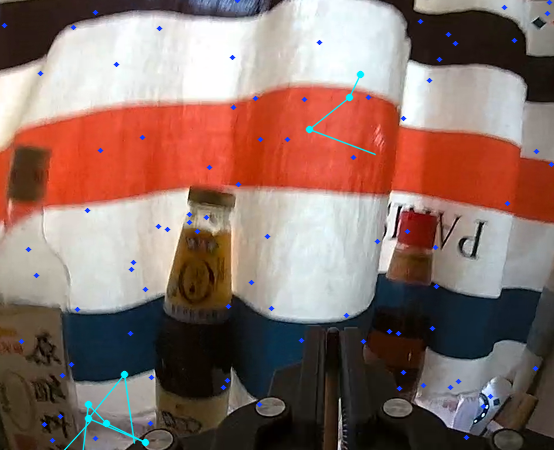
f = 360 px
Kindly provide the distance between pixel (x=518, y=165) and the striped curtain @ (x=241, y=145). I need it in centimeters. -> 24.5
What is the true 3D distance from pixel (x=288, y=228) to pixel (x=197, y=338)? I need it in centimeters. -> 10.0
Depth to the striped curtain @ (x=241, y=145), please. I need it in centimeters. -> 24.4
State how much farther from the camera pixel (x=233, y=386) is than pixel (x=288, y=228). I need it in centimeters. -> 3.9
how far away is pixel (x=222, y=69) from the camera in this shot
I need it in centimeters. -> 24.2
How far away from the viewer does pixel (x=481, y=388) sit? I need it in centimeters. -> 30.6
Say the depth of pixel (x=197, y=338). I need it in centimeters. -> 23.5
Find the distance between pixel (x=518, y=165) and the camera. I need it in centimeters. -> 27.3
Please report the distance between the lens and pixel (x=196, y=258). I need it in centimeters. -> 23.5
